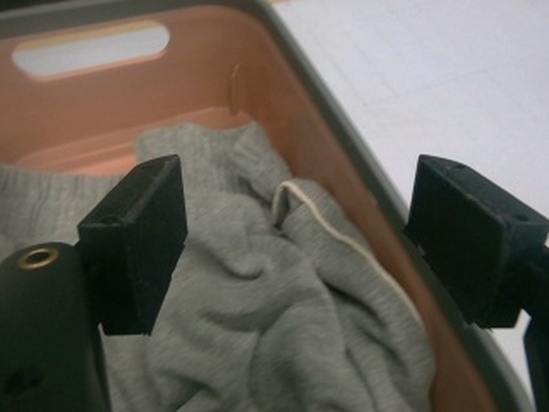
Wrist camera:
Let me know the depth of the basket wall at (319,129). (Unit: centimeters) Number only.

18.0

Let me know the depth of point (383,352). (Unit: centimeters) Number only.

14.0

Let me know the depth of the garment at (259,292). (Unit: centimeters) Number only.

15.1

Let me know the depth of point (500,349). (Unit: centimeters) Number only.

11.3

Let me know the depth of point (453,325). (Unit: centimeters) Number only.

12.5

